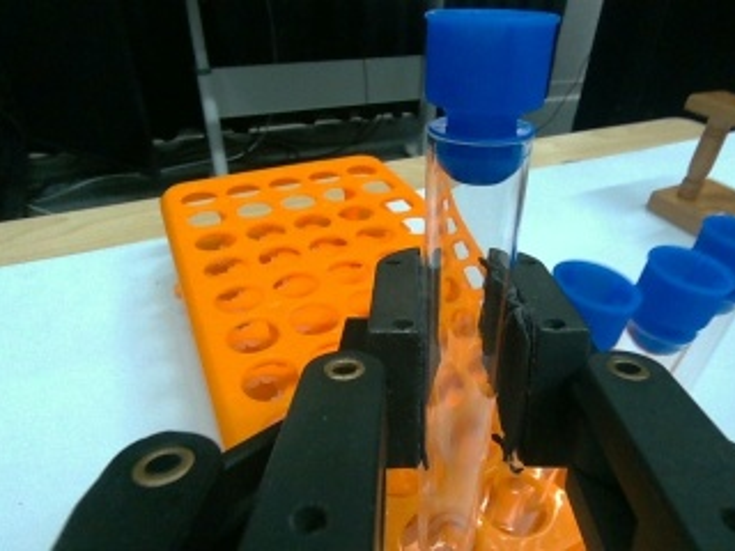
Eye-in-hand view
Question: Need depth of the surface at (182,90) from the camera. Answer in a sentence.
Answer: The camera sees the surface at (182,90) at a depth of 194.2 cm.

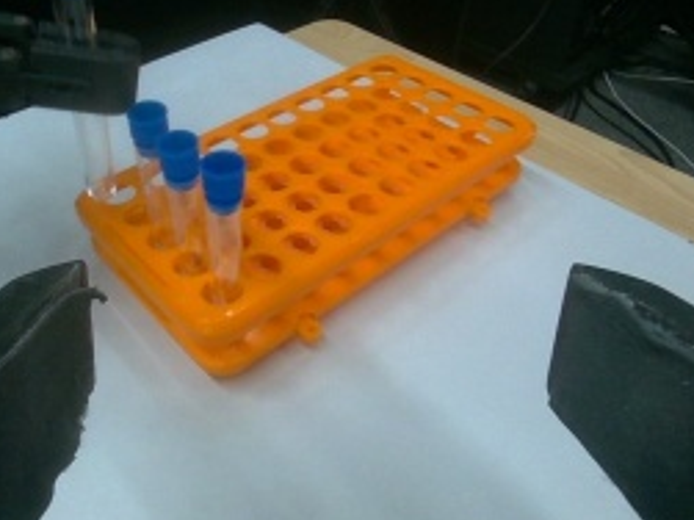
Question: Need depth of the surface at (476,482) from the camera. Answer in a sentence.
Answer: The camera sees the surface at (476,482) at a depth of 25.6 cm.

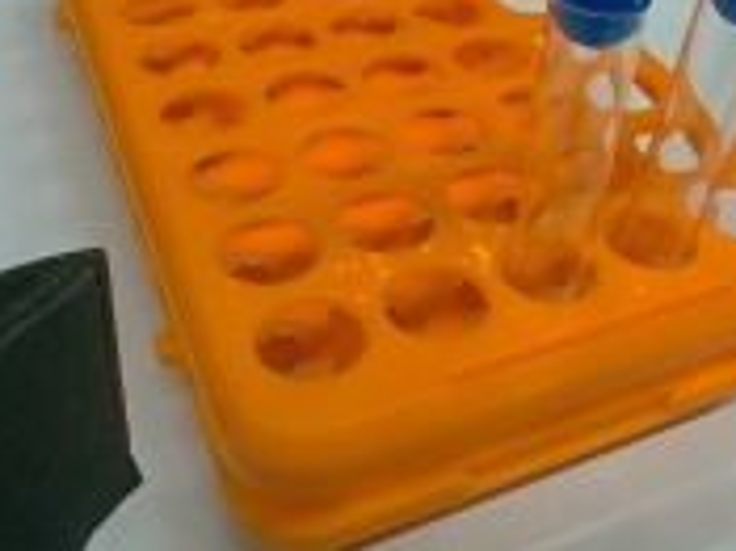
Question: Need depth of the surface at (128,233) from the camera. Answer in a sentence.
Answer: The camera sees the surface at (128,233) at a depth of 24.1 cm.

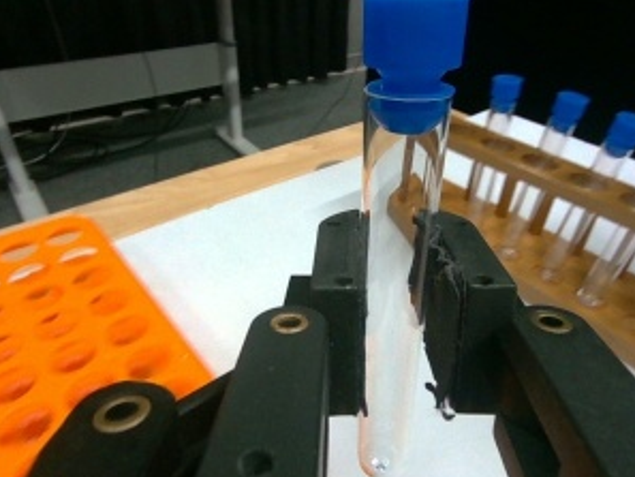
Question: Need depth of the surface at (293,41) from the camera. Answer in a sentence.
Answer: The camera sees the surface at (293,41) at a depth of 236.3 cm.

